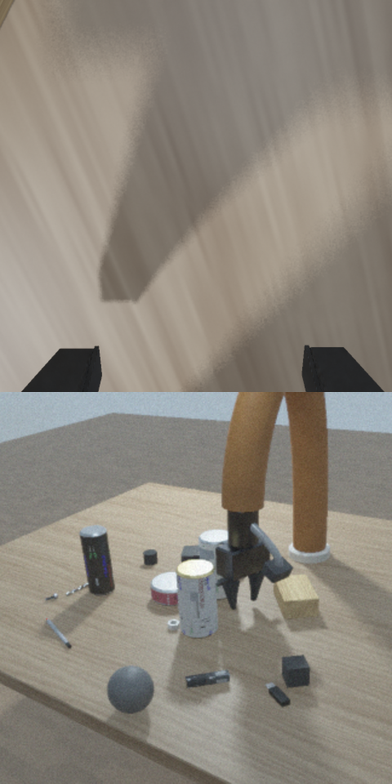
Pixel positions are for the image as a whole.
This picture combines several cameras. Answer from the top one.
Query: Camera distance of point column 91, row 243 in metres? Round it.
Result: 0.11
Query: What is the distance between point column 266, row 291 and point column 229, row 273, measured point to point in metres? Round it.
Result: 0.01
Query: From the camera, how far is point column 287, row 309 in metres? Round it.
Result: 0.12
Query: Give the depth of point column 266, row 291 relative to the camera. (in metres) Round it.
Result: 0.12
